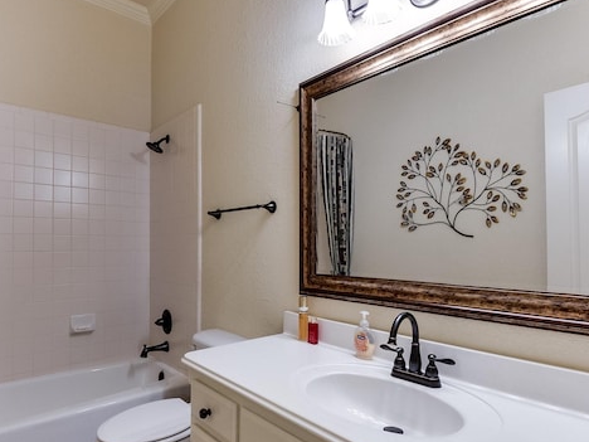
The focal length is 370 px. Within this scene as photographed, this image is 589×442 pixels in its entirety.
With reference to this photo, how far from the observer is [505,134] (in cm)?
100

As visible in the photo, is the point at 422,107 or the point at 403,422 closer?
the point at 403,422

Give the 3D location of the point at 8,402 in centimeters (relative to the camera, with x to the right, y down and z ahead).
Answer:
(-160, 101, 196)

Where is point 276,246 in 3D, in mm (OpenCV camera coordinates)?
(-82, 112, 1610)

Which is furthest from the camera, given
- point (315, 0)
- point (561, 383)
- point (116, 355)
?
point (116, 355)

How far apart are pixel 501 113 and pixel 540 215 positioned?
0.29 m

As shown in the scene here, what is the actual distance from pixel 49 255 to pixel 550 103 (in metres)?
2.49

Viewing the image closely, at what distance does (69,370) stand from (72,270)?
2.04 ft

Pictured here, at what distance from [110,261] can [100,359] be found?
64cm

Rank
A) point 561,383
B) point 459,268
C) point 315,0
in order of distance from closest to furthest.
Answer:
point 561,383
point 459,268
point 315,0

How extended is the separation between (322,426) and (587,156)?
818mm

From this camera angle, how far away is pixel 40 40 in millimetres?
2245

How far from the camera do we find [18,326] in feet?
6.74

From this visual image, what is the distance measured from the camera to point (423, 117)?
1170 millimetres

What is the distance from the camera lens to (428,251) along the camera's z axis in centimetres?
113

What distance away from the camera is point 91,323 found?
2300mm

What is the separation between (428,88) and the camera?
3.81 ft

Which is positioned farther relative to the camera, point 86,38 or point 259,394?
point 86,38

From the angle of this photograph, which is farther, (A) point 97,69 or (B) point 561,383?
(A) point 97,69

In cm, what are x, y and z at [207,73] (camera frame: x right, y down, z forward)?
(-50, -82, 212)

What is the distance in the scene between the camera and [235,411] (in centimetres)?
94

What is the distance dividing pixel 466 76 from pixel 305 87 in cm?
61

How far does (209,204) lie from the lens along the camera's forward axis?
2032 millimetres
